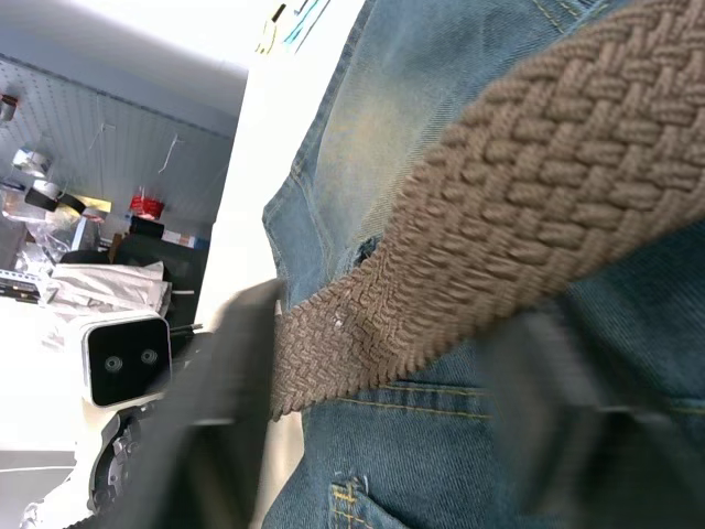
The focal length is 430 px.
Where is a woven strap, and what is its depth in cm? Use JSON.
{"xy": [571, 165], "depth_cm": 6.3}
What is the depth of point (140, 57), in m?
0.91
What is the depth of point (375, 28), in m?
0.32
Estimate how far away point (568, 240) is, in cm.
6.4
